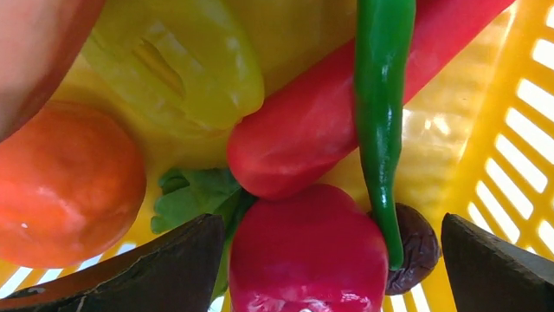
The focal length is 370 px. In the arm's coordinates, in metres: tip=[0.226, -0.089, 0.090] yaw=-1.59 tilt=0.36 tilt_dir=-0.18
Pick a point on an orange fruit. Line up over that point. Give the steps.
Orange fruit: pixel (53, 180)
Spot straight below the gripper: (323, 154)
Error right in the image ≈ -0.116 m
Error up in the image ≈ 0.012 m (as if seen from straight overhead; perspective puts the point's pixel below the landing spot)
Image right, in the arm's axes = (cos(yaw), sin(yaw)) = (cos(-1.59), sin(-1.59)) = (-0.019, -1.000)
Image up, in the arm's axes = (-sin(yaw), cos(yaw)) = (1.000, -0.019)
Move = error right · image right + error up · image up = -0.116 · (-0.019, -1.000) + 0.012 · (1.000, -0.019) = (0.014, 0.116) m
Target = tip + move = (0.226, -0.089) + (0.014, 0.116) = (0.240, 0.027) m
Length of the move = √(0.014² + 0.116²) = 0.117 m
Lined up to begin with (within 0.02 m)? 0.117 ≥ 0.02, so no
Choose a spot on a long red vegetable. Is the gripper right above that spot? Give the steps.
Long red vegetable: pixel (326, 120)
Spot straight below the gripper: (323, 154)
Error right in the image ≈ 0.000 m
Error up in the image ≈ 0.035 m
Image right, in the arm's axes = (cos(yaw), sin(yaw)) = (cos(-1.59), sin(-1.59)) = (-0.019, -1.000)
Image up, in the arm's axes = (-sin(yaw), cos(yaw)) = (1.000, -0.019)
Move = error right · image right + error up · image up = 0.000 · (-0.019, -1.000) + 0.035 · (1.000, -0.019) = (0.035, -0.001) m
Target = tip + move = (0.226, -0.089) + (0.035, -0.001) = (0.261, -0.090) m
Length of the move = √(0.035² + (-0.001)²) = 0.035 m
Lined up (within 0.02 m)? 0.035 ≥ 0.02, so no
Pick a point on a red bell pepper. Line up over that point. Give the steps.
Red bell pepper: pixel (305, 285)
Spot straight below the gripper: (323, 154)
Error right in the image ≈ -0.010 m
Error up in the image ≈ -0.016 m
Image right, in the arm's axes = (cos(yaw), sin(yaw)) = (cos(-1.59), sin(-1.59)) = (-0.019, -1.000)
Image up, in the arm's axes = (-sin(yaw), cos(yaw)) = (1.000, -0.019)
Move = error right · image right + error up · image up = -0.010 · (-0.019, -1.000) + (-0.016) · (1.000, -0.019) = (-0.016, 0.010) m
Target = tip + move = (0.226, -0.089) + (-0.016, 0.010) = (0.210, -0.079) m
Length of the move = √((-0.016)² + 0.010²) = 0.019 m
Lined up to begin with (within 0.02 m)? 0.019 < 0.02, so yes
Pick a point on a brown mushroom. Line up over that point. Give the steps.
Brown mushroom: pixel (415, 247)
Spot straight below the gripper: (323, 154)
Error right in the image ≈ 0.046 m
Error up in the image ≈ -0.035 m
Image right, in the arm's axes = (cos(yaw), sin(yaw)) = (cos(-1.59), sin(-1.59)) = (-0.019, -1.000)
Image up, in the arm's axes = (-sin(yaw), cos(yaw)) = (1.000, -0.019)
Move = error right · image right + error up · image up = 0.046 · (-0.019, -1.000) + (-0.035) · (1.000, -0.019) = (-0.036, -0.045) m
Target = tip + move = (0.226, -0.089) + (-0.036, -0.045) = (0.190, -0.134) m
Length of the move = √((-0.036)² + (-0.045)²) = 0.058 m
Lined up to begin with (within 0.02 m)? 0.058 ≥ 0.02, so no
